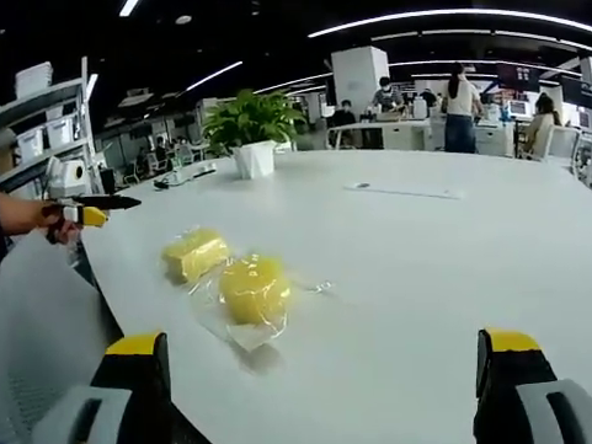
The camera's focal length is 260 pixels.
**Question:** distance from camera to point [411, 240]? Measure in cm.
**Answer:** Close to 35.5 cm.

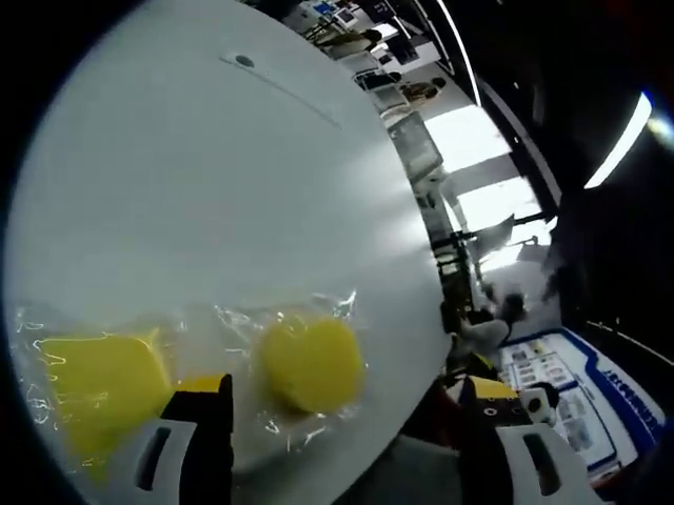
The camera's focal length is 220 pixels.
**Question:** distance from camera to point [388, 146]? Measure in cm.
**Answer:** Close to 67.9 cm.

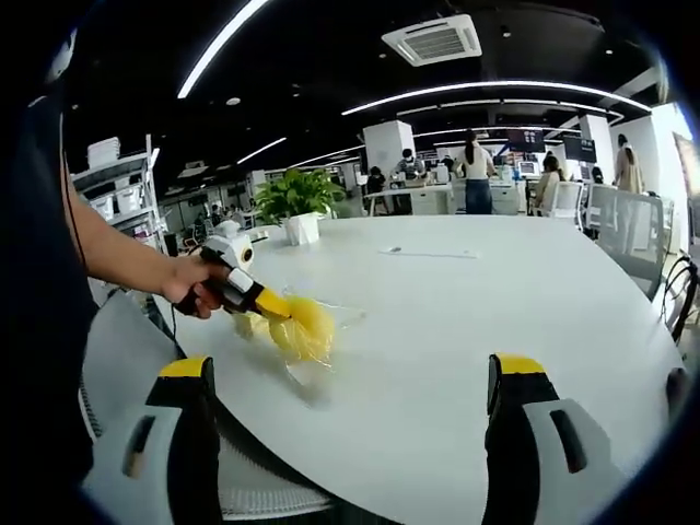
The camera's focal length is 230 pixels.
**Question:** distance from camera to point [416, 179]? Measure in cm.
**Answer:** Close to 376.7 cm.

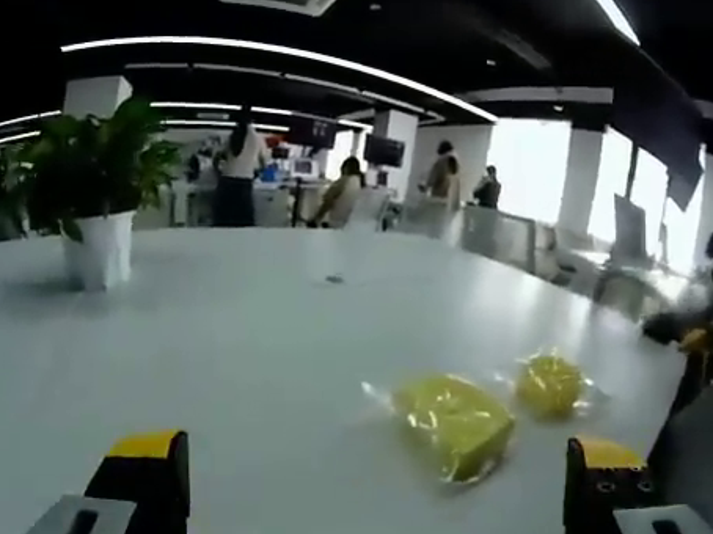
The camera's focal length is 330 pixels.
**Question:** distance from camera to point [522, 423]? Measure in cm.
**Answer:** Close to 28.4 cm.

